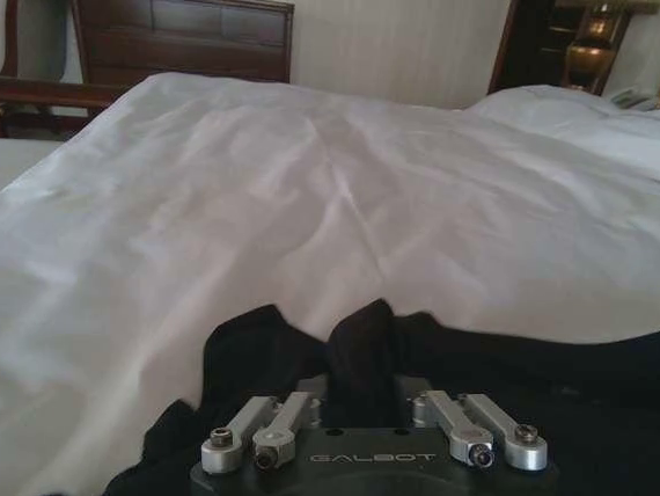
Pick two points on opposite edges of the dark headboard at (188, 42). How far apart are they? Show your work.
True size ≈ 112.3 cm
Endpoints: (79, 42), (291, 42)
Apparent size = 291 − 79 = 212 px
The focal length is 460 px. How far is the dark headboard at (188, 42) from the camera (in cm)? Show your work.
Depth = focal length × true size ÷ apparent size = 460 × 112.3 ÷ 212 = 243.7 cm
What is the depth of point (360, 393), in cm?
20.3
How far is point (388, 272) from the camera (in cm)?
39.0
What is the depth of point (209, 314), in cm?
31.5
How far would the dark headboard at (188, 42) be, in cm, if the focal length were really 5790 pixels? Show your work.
Depth = focal length × true size ÷ apparent size = 5790 × 112.3 ÷ 212 = 3067.1 cm
